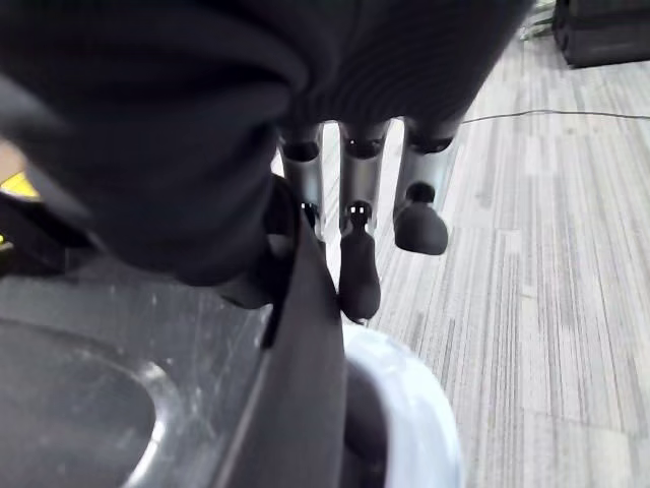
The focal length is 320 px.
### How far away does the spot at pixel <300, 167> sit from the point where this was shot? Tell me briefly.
11.1 cm from the camera.

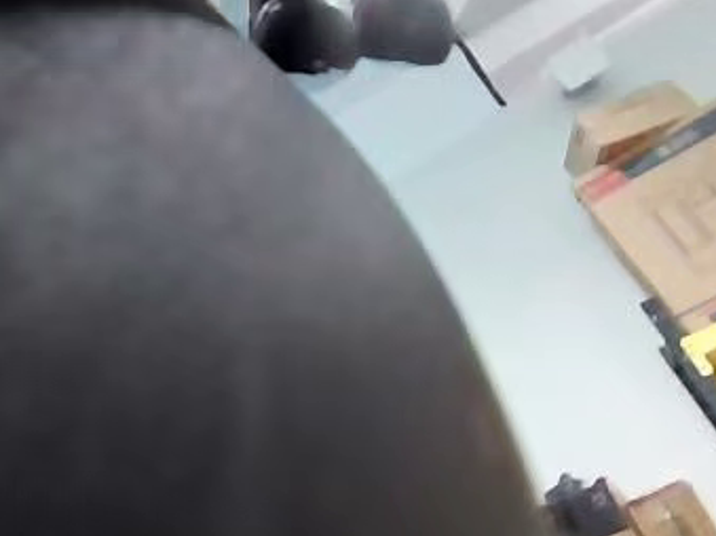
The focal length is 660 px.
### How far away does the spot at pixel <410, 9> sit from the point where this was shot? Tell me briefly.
11.1 cm from the camera.

